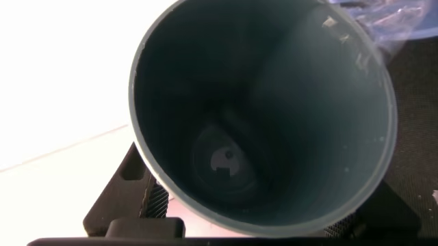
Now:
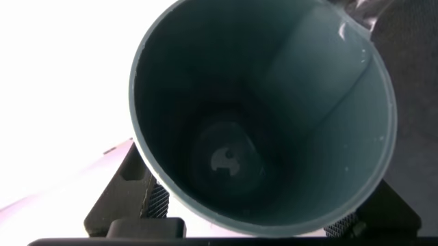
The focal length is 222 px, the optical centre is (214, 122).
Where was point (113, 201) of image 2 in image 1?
on the gripper
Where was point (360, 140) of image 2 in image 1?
on the gripper
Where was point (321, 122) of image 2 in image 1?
on the gripper
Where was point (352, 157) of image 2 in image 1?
on the gripper
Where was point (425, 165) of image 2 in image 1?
out of view
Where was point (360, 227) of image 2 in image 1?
on the gripper
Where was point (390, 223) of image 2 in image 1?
on the gripper
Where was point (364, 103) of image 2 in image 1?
on the gripper
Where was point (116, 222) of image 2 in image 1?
on the gripper
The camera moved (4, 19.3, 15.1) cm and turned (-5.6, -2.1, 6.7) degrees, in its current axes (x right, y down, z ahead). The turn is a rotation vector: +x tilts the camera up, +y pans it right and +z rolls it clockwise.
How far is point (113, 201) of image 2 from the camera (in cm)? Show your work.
In image 1: it moves with the camera, so can't triangulate
Depth by eye ≈ 7.4 cm
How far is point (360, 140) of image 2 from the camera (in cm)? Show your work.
In image 1: it moves with the camera, so can't triangulate
Depth by eye ≈ 7.0 cm
